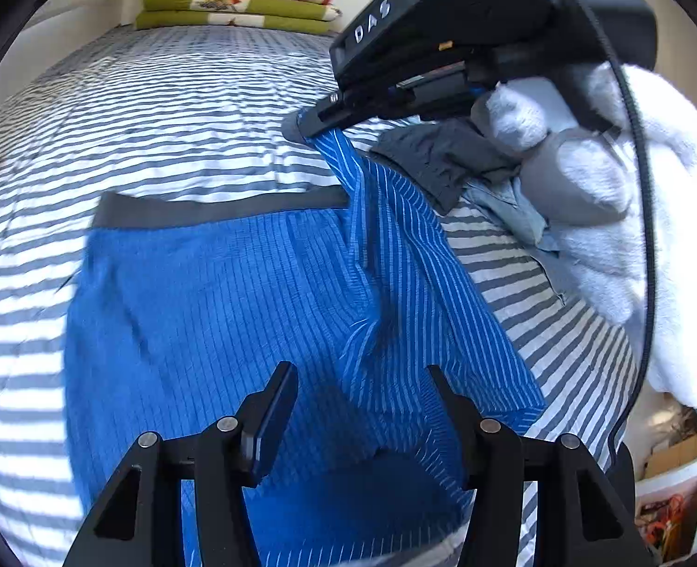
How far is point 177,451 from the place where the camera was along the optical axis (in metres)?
0.065

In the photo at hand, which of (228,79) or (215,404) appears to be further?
(228,79)

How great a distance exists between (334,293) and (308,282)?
19mm

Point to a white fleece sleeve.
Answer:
(637,218)

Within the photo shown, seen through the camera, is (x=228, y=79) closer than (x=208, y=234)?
No

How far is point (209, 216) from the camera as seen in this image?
203mm

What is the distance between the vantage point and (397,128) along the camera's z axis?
1.043 ft

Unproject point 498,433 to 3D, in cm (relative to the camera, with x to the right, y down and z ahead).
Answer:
(4.3, 4.3, 6.6)

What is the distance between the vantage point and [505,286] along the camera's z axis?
280mm

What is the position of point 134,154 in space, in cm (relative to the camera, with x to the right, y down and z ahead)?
(-22.5, -13.6, 21.4)

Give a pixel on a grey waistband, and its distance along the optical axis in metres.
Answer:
[208,205], 0.210 metres

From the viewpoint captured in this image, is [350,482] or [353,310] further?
[353,310]

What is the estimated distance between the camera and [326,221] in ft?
0.741

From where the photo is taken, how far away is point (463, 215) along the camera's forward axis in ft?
1.061

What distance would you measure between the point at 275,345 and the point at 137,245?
12.5 cm

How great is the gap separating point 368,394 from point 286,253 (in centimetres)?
11.0

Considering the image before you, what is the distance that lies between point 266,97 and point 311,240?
0.980 ft

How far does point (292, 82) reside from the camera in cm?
41.8

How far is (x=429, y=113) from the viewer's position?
154mm
